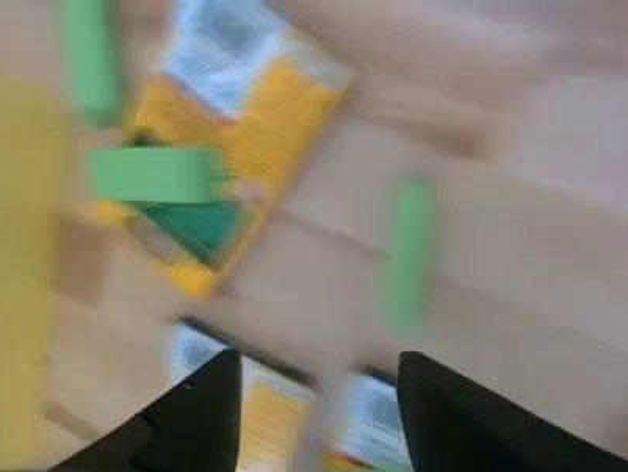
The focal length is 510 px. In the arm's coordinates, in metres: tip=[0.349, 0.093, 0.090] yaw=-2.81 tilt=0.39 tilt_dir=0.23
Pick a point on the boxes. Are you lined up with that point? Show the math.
Boxes: pixel (226, 108)
Going straight down, the gripper lands at: (400, 255)
Offset right in the image: about -0.069 m
Offset up in the image: about 0.054 m
Image right, in the arm's axes = (cos(yaw), sin(yaw)) = (cos(-2.81), sin(-2.81)) = (-0.946, -0.326)
Image up, in the arm's axes = (-sin(yaw), cos(yaw)) = (0.326, -0.946)
Move = offset right * image right + offset up * image up = -0.069 * (-0.946, -0.326) + 0.054 * (0.326, -0.946) = (0.083, -0.029) m
Target = tip + move = (0.349, 0.093) + (0.083, -0.029) = (0.432, 0.064) m
Length of the move = sqrt(0.083^2 + (-0.029)^2) = 0.088 m
Lined up (within 0.02 m)? 0.088 >= 0.02, so no
